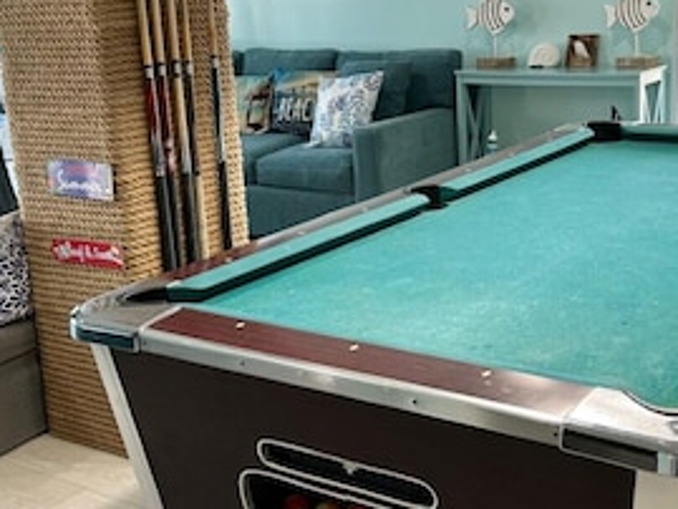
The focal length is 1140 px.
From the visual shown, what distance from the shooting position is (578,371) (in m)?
1.76

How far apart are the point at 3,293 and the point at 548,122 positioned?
128 inches

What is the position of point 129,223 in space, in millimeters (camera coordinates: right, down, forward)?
(-610, -92, 3347)

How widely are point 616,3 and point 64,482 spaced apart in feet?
11.7

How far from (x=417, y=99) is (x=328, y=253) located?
143 inches

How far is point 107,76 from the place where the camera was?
10.6 feet

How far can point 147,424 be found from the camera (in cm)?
212

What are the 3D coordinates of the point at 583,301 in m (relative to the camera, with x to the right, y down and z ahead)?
(0.45, 0.09, 2.10)

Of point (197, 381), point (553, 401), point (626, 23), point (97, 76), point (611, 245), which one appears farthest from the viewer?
point (626, 23)

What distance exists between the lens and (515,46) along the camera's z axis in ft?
19.3

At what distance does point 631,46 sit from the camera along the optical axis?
18.2ft

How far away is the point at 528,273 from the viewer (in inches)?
89.7

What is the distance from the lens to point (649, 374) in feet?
5.68

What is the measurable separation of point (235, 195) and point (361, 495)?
1.85 m

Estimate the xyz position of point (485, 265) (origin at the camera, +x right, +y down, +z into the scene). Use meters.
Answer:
(0.30, 0.02, 2.34)

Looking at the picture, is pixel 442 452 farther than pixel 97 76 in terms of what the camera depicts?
No

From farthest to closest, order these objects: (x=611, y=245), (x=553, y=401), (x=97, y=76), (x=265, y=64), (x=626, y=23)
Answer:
(x=265, y=64)
(x=626, y=23)
(x=97, y=76)
(x=611, y=245)
(x=553, y=401)

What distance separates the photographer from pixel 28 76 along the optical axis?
3405mm

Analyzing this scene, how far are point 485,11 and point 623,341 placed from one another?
13.7 ft

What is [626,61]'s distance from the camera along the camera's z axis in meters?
5.46

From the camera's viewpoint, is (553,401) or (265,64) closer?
(553,401)

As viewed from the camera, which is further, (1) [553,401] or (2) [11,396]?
(2) [11,396]

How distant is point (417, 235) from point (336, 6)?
414cm
